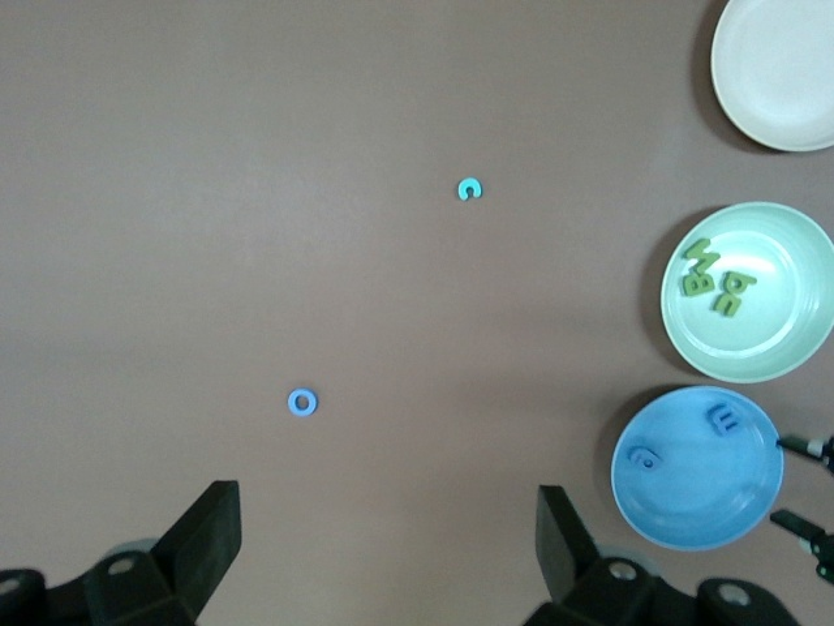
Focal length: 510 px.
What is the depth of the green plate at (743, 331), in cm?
56.1
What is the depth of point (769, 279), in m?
0.57
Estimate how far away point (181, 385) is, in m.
0.59
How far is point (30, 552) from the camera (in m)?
0.62
